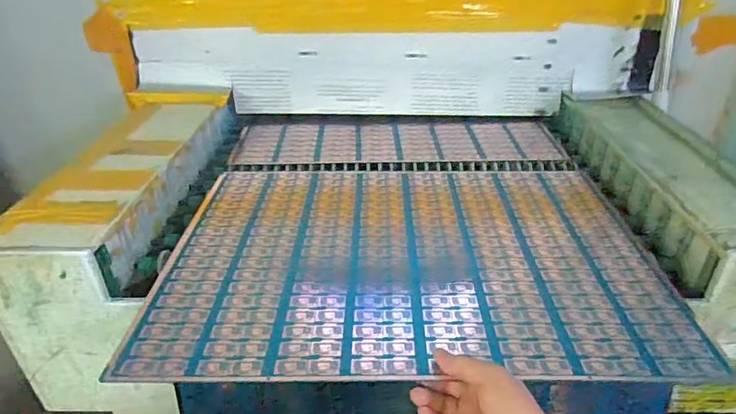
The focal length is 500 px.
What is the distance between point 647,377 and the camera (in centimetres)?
46.2

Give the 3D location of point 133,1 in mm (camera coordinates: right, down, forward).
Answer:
(-464, -404, 1025)

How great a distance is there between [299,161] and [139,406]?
18.53 inches

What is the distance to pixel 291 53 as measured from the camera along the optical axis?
108.2 cm

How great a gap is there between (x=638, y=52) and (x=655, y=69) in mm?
61

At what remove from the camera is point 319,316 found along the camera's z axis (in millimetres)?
538

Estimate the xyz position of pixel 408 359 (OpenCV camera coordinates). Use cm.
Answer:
(4.0, 15.0, 47.5)

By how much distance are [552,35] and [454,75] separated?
0.21 meters

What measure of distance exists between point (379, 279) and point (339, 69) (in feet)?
2.09

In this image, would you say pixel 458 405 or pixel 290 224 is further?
pixel 290 224

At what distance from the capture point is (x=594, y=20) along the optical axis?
102.9 centimetres

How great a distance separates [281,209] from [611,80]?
30.49 inches

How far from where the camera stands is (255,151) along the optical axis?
0.95 meters

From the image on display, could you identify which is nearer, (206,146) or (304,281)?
(304,281)

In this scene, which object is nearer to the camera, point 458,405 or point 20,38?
point 458,405

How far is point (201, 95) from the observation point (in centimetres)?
104.2

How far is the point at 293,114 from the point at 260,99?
0.246 ft

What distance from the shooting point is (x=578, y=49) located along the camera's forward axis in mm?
1040

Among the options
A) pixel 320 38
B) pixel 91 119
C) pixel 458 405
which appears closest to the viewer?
pixel 458 405

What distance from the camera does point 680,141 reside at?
0.88 meters

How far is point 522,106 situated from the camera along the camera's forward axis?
1104mm

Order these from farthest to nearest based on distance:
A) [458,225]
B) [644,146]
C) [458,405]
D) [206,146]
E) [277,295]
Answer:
[206,146] → [644,146] → [458,225] → [277,295] → [458,405]

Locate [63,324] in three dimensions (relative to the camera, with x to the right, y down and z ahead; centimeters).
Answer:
(-36.6, 14.2, 59.7)
